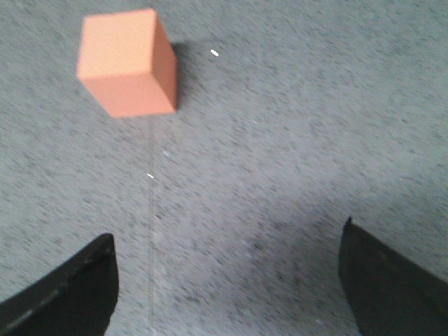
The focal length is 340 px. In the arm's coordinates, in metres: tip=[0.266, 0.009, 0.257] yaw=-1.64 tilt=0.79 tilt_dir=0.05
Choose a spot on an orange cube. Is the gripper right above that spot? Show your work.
Orange cube: at (127, 62)
Going straight down, the gripper lands at: (255, 288)
Offset right in the image ~ -0.087 m
Offset up in the image ~ 0.162 m
Image right, in the arm's axes = (cos(yaw), sin(yaw)) = (cos(-1.64), sin(-1.64)) = (-0.069, -0.998)
Image up, in the arm's axes = (-sin(yaw), cos(yaw)) = (0.998, -0.069)
Move = offset right * image right + offset up * image up = -0.087 * (-0.069, -0.998) + 0.162 * (0.998, -0.069) = (0.168, 0.076) m
New position = tip + move = (0.266, 0.009) + (0.168, 0.076) = (0.434, 0.085) m
Length of the move = sqrt(0.168**2 + 0.076**2) = 0.184 m
Lined up (within 0.02 m)? 0.184 >= 0.02, so no
